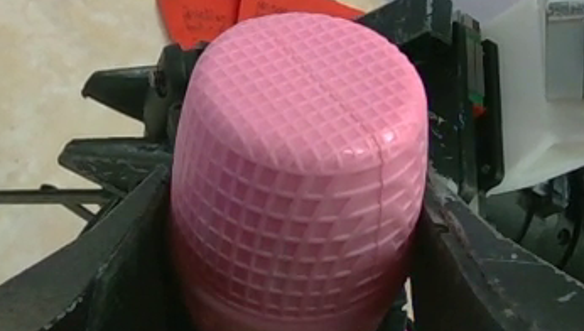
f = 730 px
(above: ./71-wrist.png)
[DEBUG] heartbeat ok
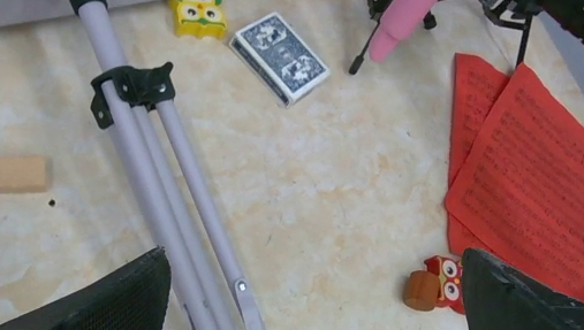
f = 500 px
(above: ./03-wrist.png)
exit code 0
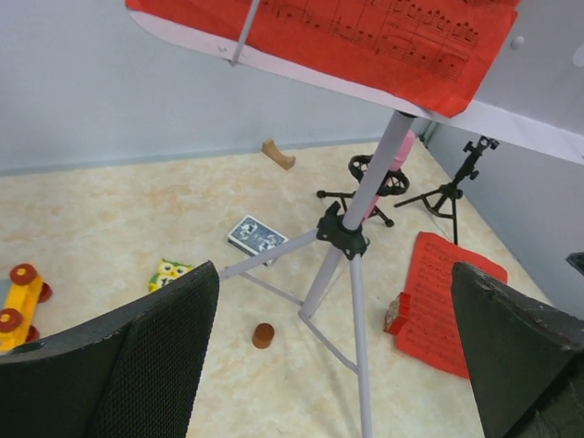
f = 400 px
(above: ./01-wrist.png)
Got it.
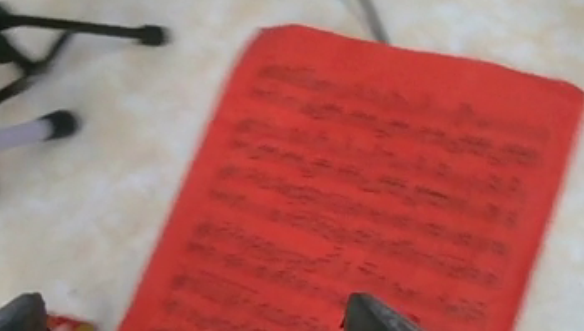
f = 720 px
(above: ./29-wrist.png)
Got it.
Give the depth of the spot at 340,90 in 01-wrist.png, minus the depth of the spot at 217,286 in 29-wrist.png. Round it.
-18 centimetres
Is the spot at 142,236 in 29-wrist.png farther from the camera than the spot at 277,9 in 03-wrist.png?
no
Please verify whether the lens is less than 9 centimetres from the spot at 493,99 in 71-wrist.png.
no
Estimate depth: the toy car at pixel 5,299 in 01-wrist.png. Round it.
54 centimetres
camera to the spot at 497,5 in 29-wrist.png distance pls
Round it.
45 centimetres
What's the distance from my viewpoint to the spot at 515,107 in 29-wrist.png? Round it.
42 centimetres
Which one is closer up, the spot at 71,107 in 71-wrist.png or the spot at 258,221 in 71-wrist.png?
the spot at 258,221 in 71-wrist.png
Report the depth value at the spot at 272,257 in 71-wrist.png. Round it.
11 centimetres
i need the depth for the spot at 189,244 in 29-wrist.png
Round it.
44 centimetres
